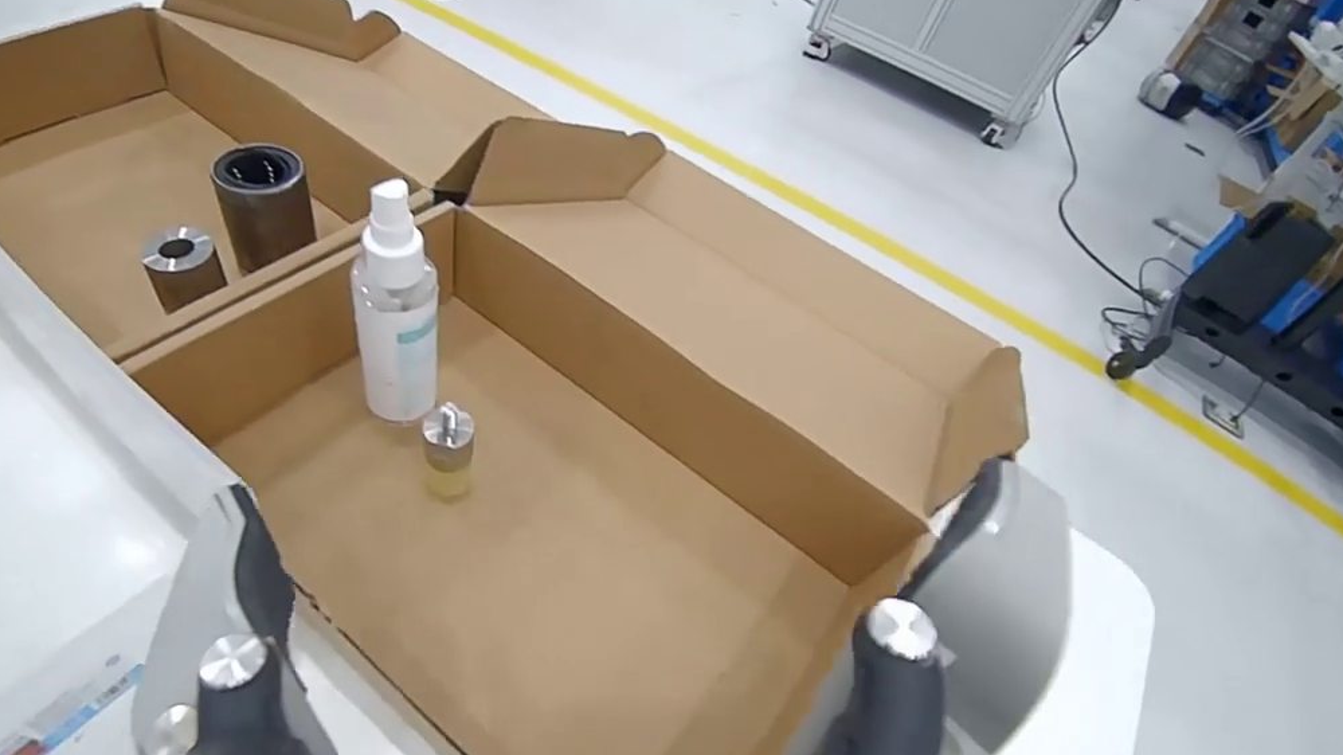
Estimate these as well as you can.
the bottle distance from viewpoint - 31 cm
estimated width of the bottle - 4 cm
